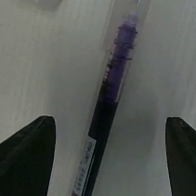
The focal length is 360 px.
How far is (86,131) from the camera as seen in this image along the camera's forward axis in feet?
0.565

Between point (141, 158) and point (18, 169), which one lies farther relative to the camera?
point (141, 158)

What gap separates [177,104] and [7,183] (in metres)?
0.098

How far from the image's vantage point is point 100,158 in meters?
0.172

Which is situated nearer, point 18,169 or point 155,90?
point 18,169

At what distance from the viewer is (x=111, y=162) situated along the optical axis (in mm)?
175

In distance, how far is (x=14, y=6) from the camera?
0.158 m

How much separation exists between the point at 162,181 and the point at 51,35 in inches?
3.42

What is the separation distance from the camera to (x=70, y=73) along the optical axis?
6.50 inches

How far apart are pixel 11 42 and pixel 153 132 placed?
0.251ft

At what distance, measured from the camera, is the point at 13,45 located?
0.536ft

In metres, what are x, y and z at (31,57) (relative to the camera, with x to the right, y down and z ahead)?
(-0.030, -0.018, 0.164)

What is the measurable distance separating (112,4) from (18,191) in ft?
0.300

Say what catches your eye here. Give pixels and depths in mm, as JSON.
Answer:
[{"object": "purple pen", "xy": [111, 90], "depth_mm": 162}]

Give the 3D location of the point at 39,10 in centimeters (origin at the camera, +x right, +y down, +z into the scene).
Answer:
(-2.5, -3.8, 15.8)

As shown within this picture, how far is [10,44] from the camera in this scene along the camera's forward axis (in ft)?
0.536

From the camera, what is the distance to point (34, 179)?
115 mm
